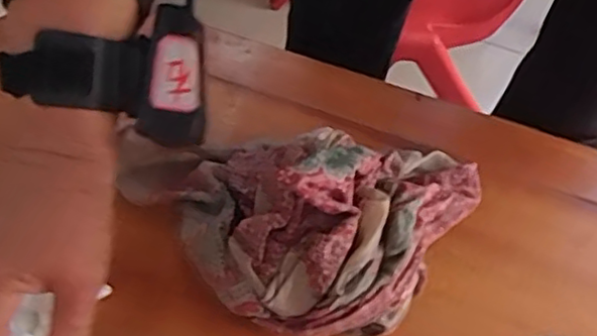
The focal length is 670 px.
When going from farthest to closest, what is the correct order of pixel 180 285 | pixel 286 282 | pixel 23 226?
pixel 180 285
pixel 286 282
pixel 23 226

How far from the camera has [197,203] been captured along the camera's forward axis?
0.465 metres

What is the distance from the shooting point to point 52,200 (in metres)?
0.313

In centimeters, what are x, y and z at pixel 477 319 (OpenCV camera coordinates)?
(12.2, 10.5, 47.2)

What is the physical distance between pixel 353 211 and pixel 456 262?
14.3cm

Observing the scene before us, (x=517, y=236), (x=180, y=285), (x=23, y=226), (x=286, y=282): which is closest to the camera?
(x=23, y=226)

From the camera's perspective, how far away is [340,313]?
1.361 ft

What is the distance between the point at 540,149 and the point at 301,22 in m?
0.245

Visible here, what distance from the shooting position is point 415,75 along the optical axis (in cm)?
91.8

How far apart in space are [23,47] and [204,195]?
180 mm

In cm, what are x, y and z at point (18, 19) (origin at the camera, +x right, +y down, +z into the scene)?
(-14.0, -7.4, 32.4)

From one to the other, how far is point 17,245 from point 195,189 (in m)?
0.181

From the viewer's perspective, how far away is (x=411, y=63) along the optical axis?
0.917m

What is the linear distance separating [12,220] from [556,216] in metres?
0.401

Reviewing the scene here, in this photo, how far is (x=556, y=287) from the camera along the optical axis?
0.493 metres

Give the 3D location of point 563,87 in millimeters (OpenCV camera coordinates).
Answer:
(240, -74, 634)

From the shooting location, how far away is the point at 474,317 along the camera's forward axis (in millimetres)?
473

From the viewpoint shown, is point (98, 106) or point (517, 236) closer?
point (98, 106)

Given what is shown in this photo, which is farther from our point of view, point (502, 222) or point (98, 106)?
point (502, 222)

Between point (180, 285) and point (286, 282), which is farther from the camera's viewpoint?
point (180, 285)

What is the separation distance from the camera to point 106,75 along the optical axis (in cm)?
33.0

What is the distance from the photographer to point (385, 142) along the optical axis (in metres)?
0.539

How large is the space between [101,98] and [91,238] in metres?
0.070
